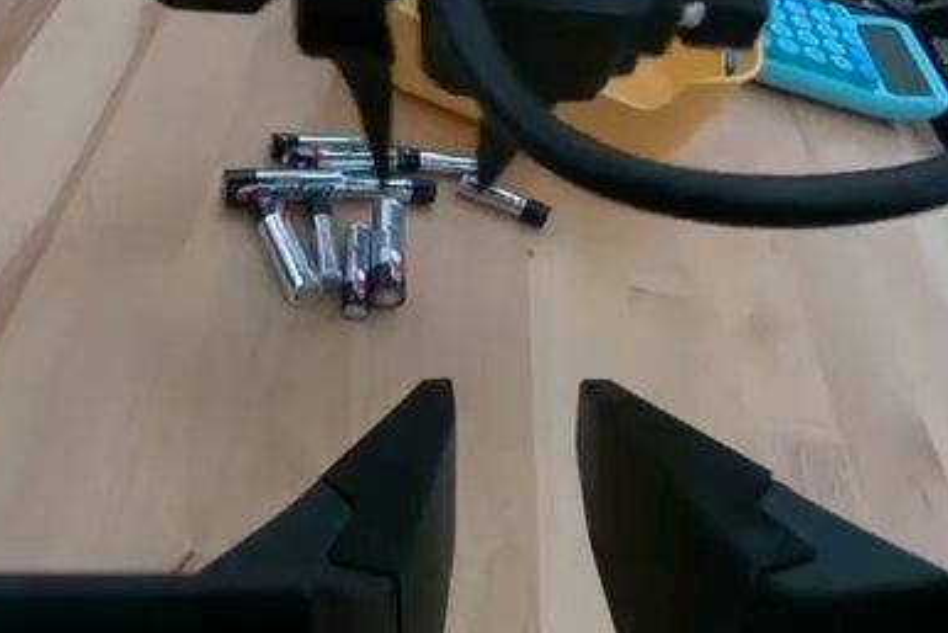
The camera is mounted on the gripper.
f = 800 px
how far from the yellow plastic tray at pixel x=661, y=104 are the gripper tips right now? roughly 29.3cm
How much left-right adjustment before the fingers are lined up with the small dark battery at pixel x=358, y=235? 4.6cm to the left
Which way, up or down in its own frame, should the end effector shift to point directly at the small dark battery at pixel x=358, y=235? down
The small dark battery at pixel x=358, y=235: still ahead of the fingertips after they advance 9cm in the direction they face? yes
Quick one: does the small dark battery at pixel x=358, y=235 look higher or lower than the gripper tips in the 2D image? higher
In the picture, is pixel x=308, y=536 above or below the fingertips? below
